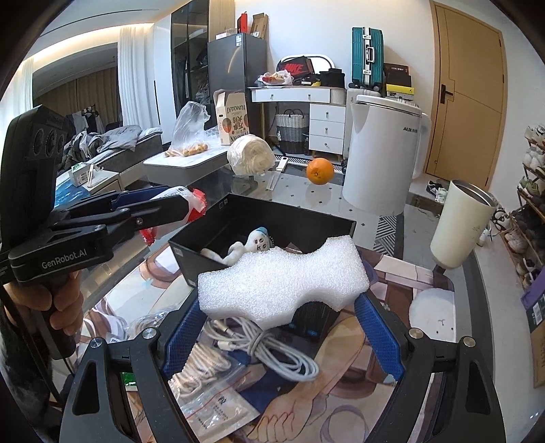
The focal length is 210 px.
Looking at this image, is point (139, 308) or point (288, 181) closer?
point (139, 308)

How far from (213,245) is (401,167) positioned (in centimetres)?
34.0

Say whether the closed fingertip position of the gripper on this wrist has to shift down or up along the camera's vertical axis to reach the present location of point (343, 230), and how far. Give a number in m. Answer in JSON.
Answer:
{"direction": "up", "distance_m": 0.043}

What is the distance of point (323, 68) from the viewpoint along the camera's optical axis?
1.65 m

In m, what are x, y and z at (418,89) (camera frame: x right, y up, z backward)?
(1.357, 1.468, -1.372)

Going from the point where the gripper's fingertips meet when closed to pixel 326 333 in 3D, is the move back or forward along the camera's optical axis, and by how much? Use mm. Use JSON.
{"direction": "forward", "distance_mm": 67}

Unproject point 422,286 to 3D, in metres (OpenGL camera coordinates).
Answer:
(0.192, -0.069, -0.234)

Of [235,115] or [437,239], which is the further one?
[235,115]

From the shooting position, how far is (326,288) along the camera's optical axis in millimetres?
100

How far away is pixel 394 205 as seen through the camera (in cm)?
36.6

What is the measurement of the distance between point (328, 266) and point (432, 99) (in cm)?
238.9

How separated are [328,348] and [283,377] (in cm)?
5.3

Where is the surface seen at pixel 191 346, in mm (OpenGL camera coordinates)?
(-43, -52, -82)

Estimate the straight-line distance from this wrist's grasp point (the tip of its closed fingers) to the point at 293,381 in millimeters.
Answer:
100

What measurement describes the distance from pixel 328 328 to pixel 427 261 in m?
0.20

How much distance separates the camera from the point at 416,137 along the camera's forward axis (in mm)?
286

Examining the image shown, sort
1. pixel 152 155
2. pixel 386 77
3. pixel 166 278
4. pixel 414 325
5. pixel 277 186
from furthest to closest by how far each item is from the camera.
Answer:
pixel 152 155 → pixel 386 77 → pixel 277 186 → pixel 166 278 → pixel 414 325

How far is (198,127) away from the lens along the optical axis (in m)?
1.06

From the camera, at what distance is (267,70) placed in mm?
1928

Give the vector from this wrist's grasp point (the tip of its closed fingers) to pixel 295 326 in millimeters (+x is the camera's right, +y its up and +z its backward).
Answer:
(11, -48, -54)

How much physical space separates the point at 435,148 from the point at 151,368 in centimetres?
252.7

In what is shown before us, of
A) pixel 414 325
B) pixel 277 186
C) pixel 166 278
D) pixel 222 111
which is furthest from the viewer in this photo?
pixel 222 111

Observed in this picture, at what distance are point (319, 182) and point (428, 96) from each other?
2090 millimetres

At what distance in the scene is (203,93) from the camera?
2.08 meters

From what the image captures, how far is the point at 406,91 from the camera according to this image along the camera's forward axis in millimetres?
1227

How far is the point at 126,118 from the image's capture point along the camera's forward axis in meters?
2.20
